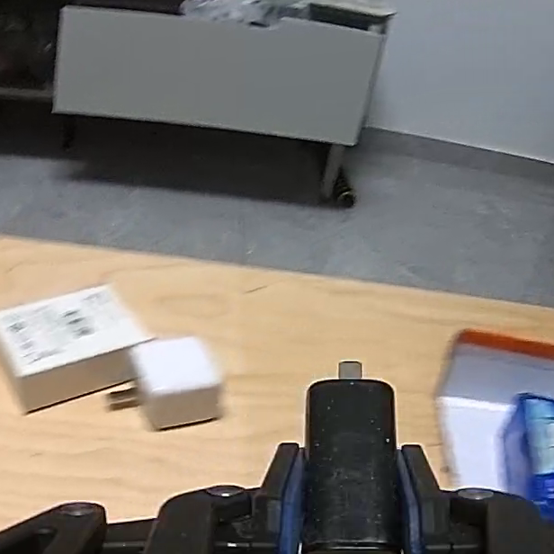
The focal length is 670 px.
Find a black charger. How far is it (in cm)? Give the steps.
Pixel: (349, 484)
Edge pixels: (304, 492), (399, 492)
Size in pixels = 399 - 304 = 95 px
Physical size ≈ 1.8 cm
Depth = focal length × physical size / size in pixels = 670 × 1.8 / 95 = 12.7 cm
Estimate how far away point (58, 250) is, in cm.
43.6
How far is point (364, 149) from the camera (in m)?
1.824
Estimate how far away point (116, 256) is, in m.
0.445
